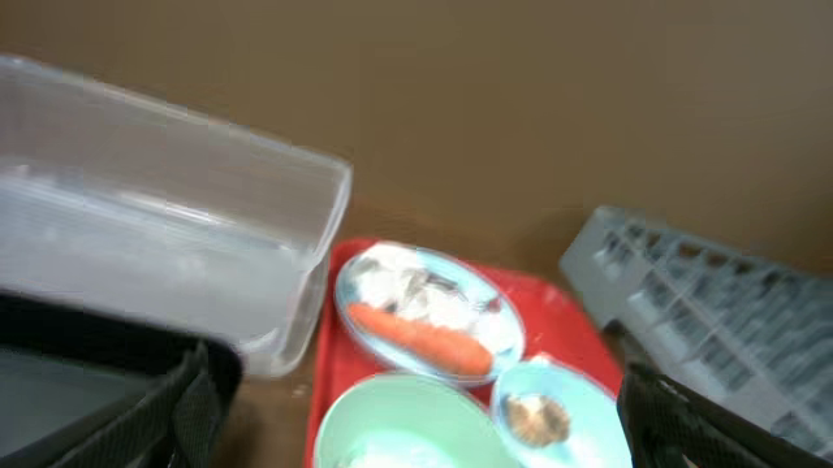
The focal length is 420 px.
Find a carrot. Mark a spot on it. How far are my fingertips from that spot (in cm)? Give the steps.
Where the fingertips would meet: pixel (413, 384), depth: about 9.5 cm
Carrot: pixel (417, 334), depth: about 35.1 cm
Forward = object depth - fingertip depth = 35.1 - 9.5 = 25.6 cm
Right of the fingertips: about 0.1 cm
Down from the fingertips: about 4.9 cm
Straight-line distance = sqrt(forward^2 + right^2 + down^2) = sqrt(25.6^2 + 0.1^2 + 4.9^2) = 26.1 cm
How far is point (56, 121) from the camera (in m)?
0.377
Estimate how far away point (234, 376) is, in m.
0.255
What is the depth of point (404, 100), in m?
0.556
